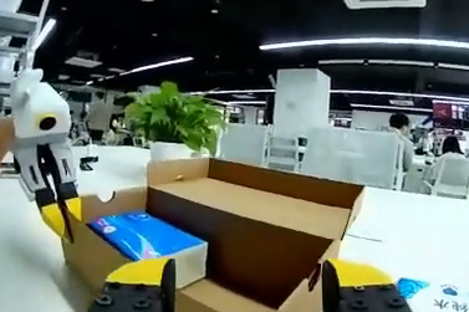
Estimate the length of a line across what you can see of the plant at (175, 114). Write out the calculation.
Actual size ≈ 17.5 cm
Endpoints: (170, 142), (180, 92)
Size in the image = √((180 − 170)² + (142 − 92)²) = 51 px
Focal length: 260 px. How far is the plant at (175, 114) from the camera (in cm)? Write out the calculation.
Depth = focal length × actual size ÷ size in the image = 260 × 17.5 ÷ 51 = 89.2 cm
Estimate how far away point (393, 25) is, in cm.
283.5
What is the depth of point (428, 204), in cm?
71.1
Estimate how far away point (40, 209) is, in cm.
23.2
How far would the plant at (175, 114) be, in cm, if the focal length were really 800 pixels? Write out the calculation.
Depth = focal length × actual size ÷ size in the image = 800 × 17.5 ÷ 51 = 274.5 cm
